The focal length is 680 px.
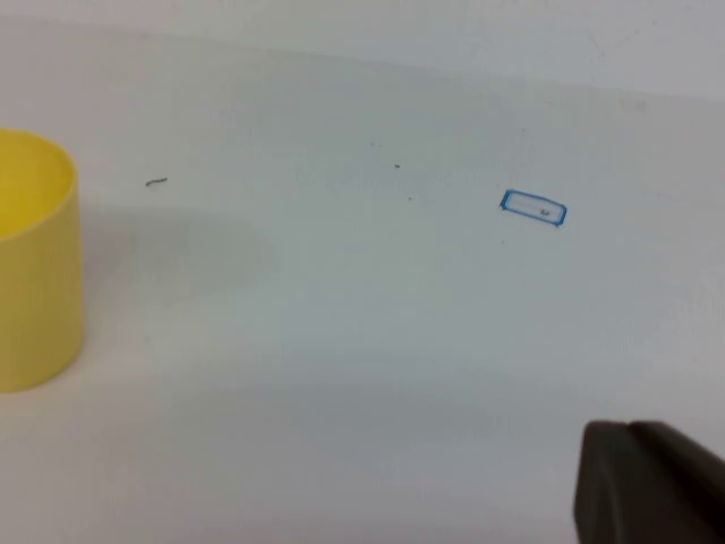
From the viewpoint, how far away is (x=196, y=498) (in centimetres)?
24.5

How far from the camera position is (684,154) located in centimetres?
44.4

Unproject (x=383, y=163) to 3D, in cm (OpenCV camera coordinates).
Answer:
(1.8, -6.9, 40.5)

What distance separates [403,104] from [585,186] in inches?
5.10

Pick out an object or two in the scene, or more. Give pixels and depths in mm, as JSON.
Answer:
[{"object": "cup", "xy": [35, 261], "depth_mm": 242}, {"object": "small blue-outlined rectangle", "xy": [532, 209], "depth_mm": 387}]

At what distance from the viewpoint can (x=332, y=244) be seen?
0.350 metres

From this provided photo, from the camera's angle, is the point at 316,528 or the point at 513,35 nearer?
the point at 316,528

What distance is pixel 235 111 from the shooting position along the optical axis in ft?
1.406

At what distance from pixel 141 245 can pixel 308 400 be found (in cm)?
12.2

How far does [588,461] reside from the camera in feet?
0.359

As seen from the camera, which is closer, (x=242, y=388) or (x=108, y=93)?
(x=242, y=388)

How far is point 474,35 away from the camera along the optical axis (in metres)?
0.479

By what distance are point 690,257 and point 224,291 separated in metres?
0.246

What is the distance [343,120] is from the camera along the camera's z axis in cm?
43.5

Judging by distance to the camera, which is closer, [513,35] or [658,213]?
[658,213]

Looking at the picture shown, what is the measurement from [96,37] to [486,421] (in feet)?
1.246

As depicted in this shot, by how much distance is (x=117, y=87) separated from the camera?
0.436m

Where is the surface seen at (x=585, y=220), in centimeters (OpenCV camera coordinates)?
(13.0, -3.3, 38.5)
